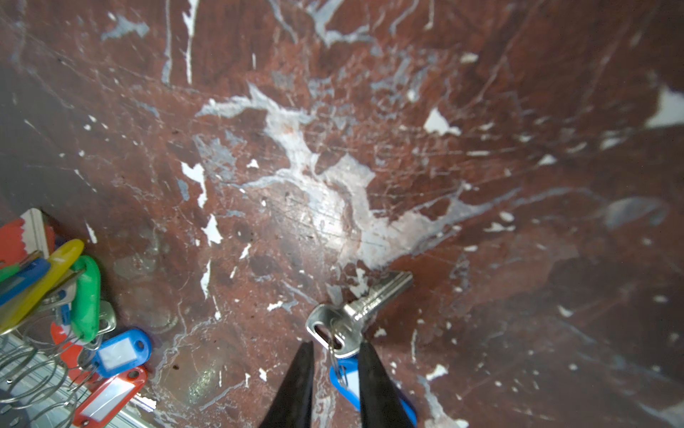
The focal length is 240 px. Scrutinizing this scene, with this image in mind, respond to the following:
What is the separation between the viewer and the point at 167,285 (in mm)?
128

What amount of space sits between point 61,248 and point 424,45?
0.194 meters

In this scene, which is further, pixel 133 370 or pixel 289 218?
pixel 133 370

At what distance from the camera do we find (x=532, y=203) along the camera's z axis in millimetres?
66

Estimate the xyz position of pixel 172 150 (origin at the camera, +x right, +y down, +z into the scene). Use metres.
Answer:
(-0.063, -0.024, 0.095)

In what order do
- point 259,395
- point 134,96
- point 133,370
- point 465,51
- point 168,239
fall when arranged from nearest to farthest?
point 465,51
point 134,96
point 168,239
point 259,395
point 133,370

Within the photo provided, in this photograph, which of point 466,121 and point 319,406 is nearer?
point 466,121

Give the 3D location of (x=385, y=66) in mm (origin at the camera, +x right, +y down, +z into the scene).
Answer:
(14, -37, 64)

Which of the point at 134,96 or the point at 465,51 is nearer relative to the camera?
the point at 465,51

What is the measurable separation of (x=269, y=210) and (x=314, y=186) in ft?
0.071

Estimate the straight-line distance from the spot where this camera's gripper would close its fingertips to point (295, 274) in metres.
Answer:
0.032

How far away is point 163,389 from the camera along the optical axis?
0.177m

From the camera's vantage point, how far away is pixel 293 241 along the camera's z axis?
9.4 cm

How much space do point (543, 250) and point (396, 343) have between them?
0.197 ft

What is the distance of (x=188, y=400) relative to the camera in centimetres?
17.2

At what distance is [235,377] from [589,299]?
0.165m

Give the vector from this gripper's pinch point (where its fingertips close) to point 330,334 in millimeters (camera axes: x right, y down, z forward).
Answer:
(0, -4, 7)

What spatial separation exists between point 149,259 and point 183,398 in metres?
0.114

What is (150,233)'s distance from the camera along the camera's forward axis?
117mm

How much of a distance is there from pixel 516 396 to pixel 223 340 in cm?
13.6

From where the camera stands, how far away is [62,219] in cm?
13.4

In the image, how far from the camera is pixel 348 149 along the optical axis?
75 mm

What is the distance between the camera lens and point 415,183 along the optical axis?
0.073m

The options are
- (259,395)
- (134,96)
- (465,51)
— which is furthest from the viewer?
(259,395)

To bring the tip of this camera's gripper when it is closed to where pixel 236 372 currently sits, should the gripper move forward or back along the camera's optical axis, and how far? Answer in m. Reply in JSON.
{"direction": "forward", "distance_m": 0.046}

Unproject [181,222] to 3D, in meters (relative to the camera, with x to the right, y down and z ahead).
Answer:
(-0.068, 0.003, 0.108)

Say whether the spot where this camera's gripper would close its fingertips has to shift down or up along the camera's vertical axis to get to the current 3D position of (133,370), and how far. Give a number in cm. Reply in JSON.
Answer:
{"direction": "down", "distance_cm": 5.0}
